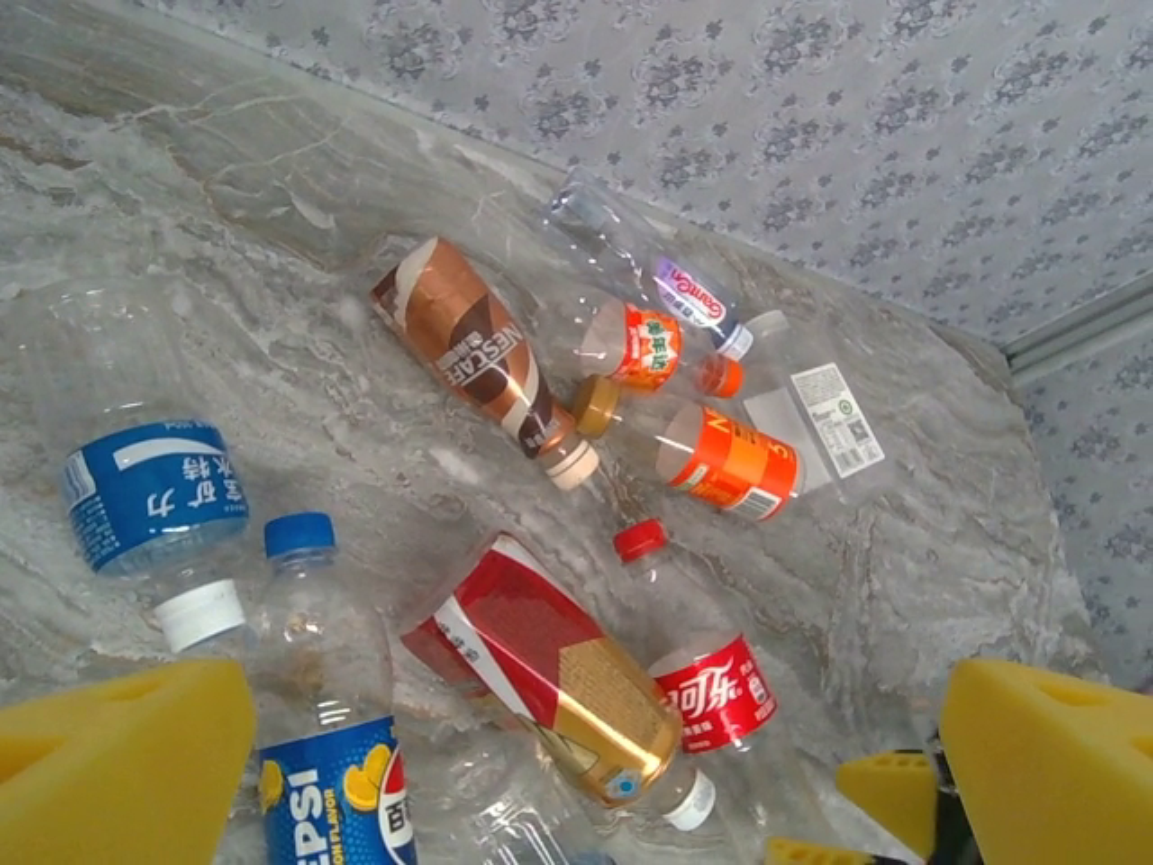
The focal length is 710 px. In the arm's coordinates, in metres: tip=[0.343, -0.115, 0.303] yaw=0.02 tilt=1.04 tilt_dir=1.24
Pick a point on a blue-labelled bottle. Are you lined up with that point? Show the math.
Blue-labelled bottle: pixel (334, 801)
Going straight down, the gripper lands at: (292, 773)
Error right in the picture ~ 0.017 m
Error up in the picture ~ -0.009 m
Picture right, in the arm's axes = (cos(yaw), sin(yaw)) = (cos(0.02), sin(0.02)) = (1.000, 0.020)
Picture up, in the arm's axes = (-sin(yaw), cos(yaw)) = (-0.020, 1.000)
Move = error right * picture right + error up * picture up = 0.017 * (1.000, 0.020) + (-0.009) * (-0.020, 1.000) = (0.017, -0.009) m
Goal = tip + move = (0.343, -0.115) + (0.017, -0.009) = (0.360, -0.124) m
Length of the move = sqrt(0.017**2 + (-0.009)**2) = 0.019 m
Lined up (within 0.02 m)? 0.019 < 0.02, so yes
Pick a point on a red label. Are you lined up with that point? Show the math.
Red label: pixel (723, 694)
Going straight down, the gripper lands at: (292, 773)
Error right in the picture ~ 0.212 m
Error up in the picture ~ 0.045 m
Picture right, in the arm's axes = (cos(yaw), sin(yaw)) = (cos(0.02), sin(0.02)) = (1.000, 0.020)
Picture up, in the arm's axes = (-sin(yaw), cos(yaw)) = (-0.020, 1.000)
Move = error right * picture right + error up * picture up = 0.212 * (1.000, 0.020) + 0.045 * (-0.020, 1.000) = (0.211, 0.049) m
Goal = tip + move = (0.343, -0.115) + (0.211, 0.049) = (0.554, -0.066) m
Length of the move = sqrt(0.211**2 + 0.049**2) = 0.217 m
Lined up (within 0.02 m)? 0.217 >= 0.02, so no
